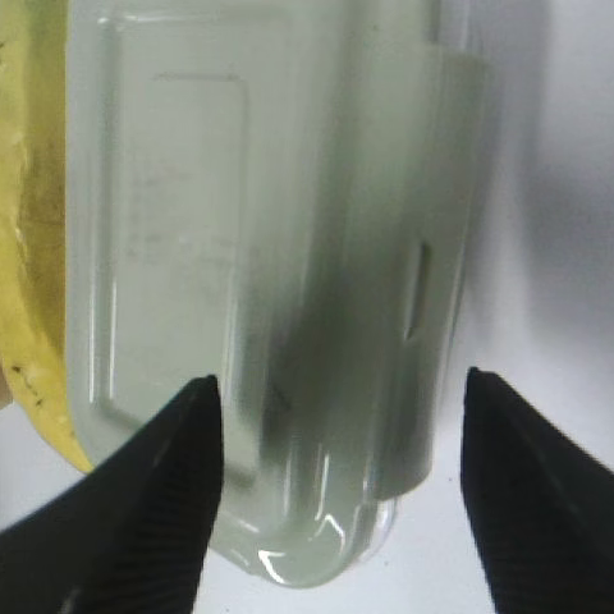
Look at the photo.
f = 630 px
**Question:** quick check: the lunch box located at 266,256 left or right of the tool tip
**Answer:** left

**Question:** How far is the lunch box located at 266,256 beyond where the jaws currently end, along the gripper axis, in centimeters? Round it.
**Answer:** 2 centimeters

